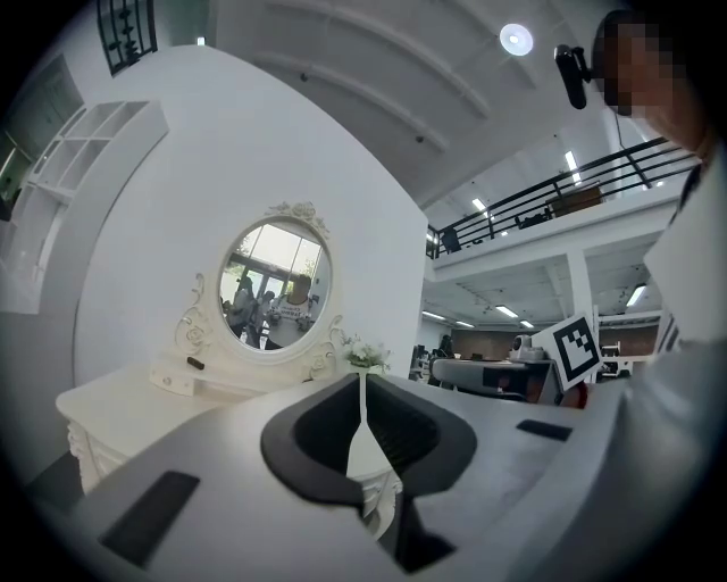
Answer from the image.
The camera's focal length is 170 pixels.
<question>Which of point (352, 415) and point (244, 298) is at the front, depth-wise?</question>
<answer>Point (352, 415).</answer>
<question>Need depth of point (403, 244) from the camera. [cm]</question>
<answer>~103.3 cm.</answer>
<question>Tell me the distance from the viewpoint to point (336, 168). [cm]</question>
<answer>~81.5 cm.</answer>
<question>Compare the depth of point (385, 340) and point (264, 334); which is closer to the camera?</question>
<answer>Point (264, 334).</answer>
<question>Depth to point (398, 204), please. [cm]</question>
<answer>~104.1 cm.</answer>
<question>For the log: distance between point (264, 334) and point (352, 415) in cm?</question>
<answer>~66.8 cm.</answer>
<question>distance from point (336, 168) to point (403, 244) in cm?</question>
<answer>~59.2 cm.</answer>
